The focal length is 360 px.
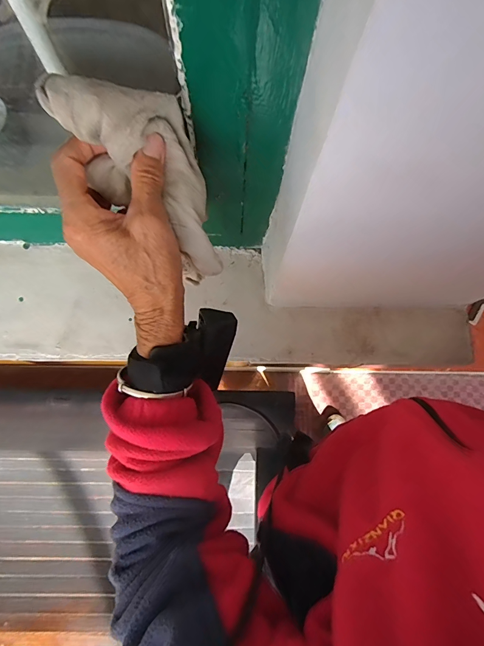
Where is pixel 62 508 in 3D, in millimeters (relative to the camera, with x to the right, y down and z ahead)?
(-461, 476, 924)

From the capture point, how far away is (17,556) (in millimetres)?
880

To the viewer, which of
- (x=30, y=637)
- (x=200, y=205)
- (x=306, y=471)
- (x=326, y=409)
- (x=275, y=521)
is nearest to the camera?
(x=200, y=205)

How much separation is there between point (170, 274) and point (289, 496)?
0.217 m

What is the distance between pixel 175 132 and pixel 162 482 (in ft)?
0.806

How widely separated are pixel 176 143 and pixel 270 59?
7.7 cm

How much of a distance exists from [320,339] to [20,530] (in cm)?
92.2

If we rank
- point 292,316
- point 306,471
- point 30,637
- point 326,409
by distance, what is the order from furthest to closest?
1. point 326,409
2. point 30,637
3. point 292,316
4. point 306,471

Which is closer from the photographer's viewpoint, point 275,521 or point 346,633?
point 346,633

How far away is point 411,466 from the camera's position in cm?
24.4

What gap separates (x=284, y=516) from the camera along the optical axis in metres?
0.299

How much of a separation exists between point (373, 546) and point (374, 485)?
0.052 metres

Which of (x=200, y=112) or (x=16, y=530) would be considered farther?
(x=16, y=530)

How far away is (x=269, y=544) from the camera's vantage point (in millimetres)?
289

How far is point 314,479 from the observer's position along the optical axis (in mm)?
316

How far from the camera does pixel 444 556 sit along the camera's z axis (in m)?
0.176

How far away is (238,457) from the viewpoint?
897 mm

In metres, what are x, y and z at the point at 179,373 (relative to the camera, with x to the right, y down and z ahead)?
(-0.048, 0.039, 0.276)

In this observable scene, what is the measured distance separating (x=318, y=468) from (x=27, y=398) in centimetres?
39.0

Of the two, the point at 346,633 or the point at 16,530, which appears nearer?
the point at 346,633

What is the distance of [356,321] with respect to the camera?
0.484m

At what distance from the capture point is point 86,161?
23.9cm

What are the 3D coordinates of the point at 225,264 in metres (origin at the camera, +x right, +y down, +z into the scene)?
(-0.022, -0.081, 0.495)
